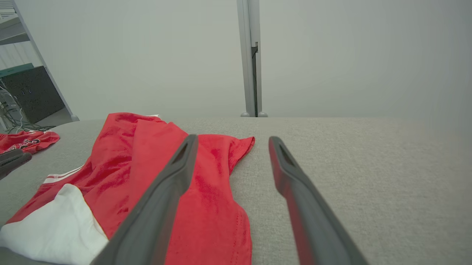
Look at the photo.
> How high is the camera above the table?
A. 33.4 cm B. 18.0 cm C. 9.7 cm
B. 18.0 cm
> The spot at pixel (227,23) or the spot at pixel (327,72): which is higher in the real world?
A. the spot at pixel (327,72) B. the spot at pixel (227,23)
B. the spot at pixel (227,23)
